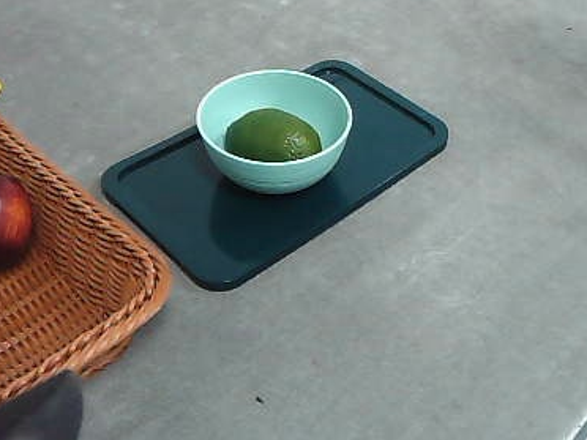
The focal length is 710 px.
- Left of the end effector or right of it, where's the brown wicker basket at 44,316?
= left
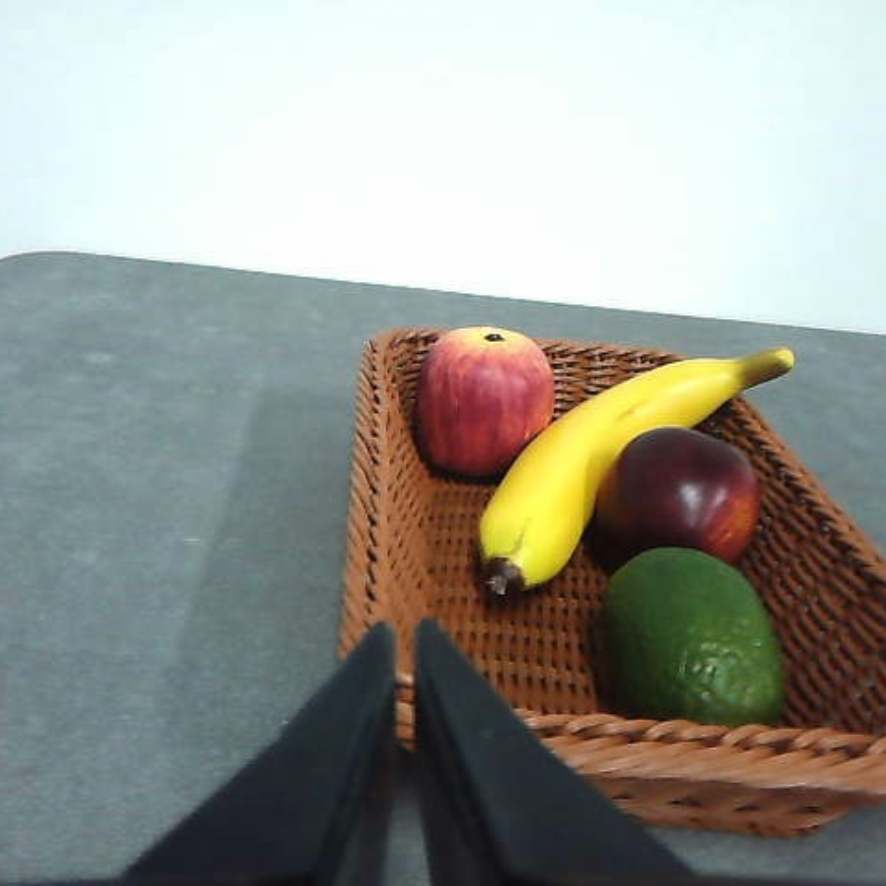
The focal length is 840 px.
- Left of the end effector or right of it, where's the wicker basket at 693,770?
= right
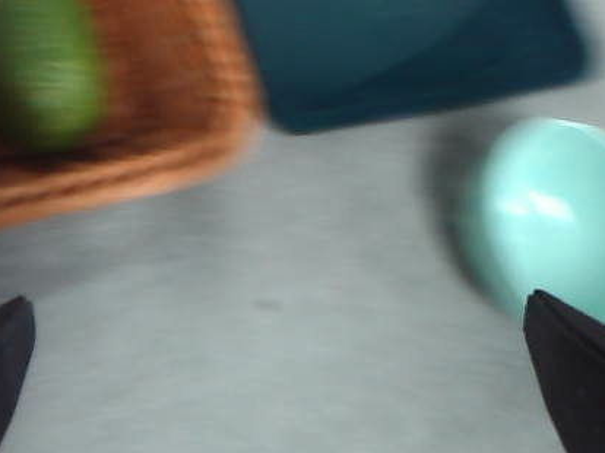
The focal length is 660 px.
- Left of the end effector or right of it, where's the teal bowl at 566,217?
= right
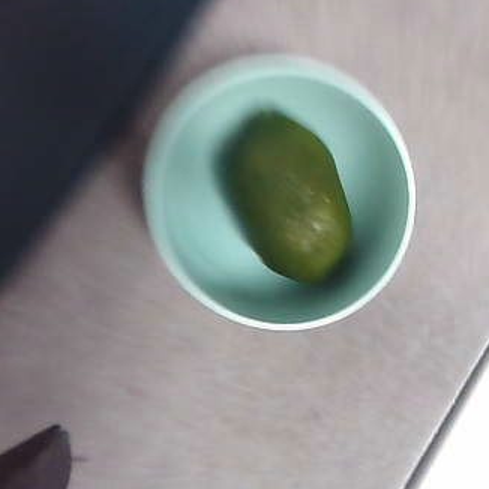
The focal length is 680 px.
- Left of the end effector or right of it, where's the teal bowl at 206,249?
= left
